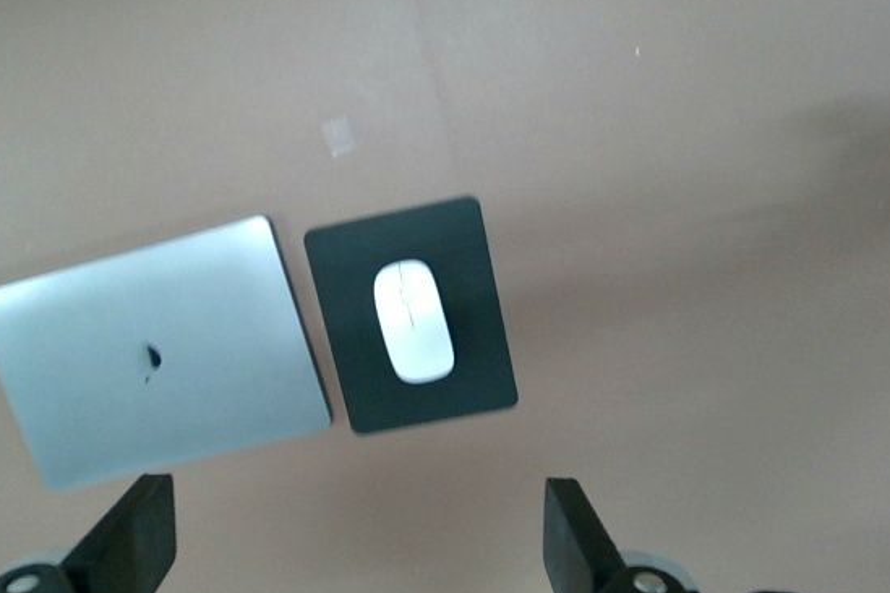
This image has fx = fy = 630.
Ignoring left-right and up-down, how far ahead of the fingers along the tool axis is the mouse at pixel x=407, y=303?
15.5 in
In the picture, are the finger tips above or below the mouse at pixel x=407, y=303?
below
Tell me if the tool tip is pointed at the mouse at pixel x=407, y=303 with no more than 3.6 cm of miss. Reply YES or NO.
YES
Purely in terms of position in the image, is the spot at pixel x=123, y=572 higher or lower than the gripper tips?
lower
